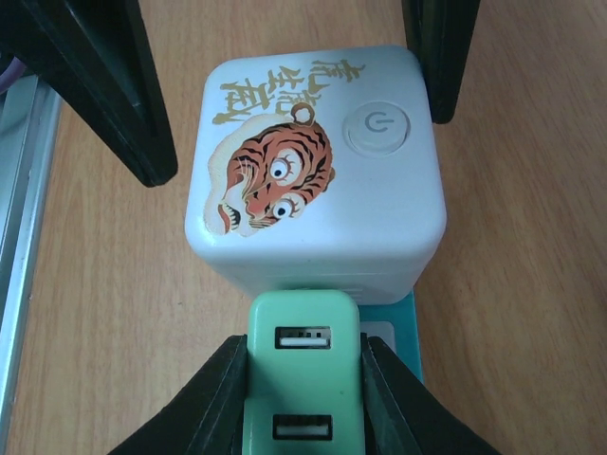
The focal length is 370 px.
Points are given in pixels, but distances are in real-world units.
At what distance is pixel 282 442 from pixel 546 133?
0.568 ft

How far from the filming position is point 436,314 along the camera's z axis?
0.151 metres

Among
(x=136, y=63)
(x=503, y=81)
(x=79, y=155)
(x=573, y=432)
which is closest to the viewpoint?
(x=136, y=63)

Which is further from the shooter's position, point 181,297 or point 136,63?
point 181,297

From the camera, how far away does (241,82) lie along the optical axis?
0.093 meters

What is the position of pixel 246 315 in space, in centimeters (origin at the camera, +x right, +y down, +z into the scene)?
(-2.4, 4.0, 16.5)

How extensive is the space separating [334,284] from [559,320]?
105mm

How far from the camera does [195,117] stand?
212mm

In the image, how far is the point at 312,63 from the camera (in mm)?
93

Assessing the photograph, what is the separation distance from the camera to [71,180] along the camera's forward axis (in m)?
0.212

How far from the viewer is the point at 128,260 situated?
0.611 ft

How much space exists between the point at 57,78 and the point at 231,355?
7.2cm

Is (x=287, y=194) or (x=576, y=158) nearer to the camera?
(x=287, y=194)

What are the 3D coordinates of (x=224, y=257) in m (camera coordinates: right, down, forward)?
(-0.016, 0.007, 0.078)

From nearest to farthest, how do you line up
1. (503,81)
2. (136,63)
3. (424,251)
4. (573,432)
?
(424,251)
(136,63)
(573,432)
(503,81)

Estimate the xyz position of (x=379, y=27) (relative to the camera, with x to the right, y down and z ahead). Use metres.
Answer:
(0.045, -0.112, 0.210)

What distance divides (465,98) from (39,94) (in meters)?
0.260

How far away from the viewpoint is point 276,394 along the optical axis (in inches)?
3.08

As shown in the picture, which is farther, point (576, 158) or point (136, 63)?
point (576, 158)

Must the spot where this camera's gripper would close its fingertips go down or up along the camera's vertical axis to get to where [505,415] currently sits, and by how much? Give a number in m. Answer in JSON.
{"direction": "down", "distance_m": 0.035}

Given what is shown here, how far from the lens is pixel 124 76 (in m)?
0.104

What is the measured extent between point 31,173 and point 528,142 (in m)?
0.268

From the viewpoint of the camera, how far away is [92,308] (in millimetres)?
180

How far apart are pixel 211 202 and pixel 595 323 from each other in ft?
0.488

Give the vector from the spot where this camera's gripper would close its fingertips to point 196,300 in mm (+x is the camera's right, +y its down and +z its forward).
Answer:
(-49, 1, 76)

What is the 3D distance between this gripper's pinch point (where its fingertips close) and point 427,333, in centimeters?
7.4

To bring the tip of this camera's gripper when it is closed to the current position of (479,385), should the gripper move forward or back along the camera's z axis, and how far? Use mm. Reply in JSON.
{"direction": "forward", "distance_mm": 43}
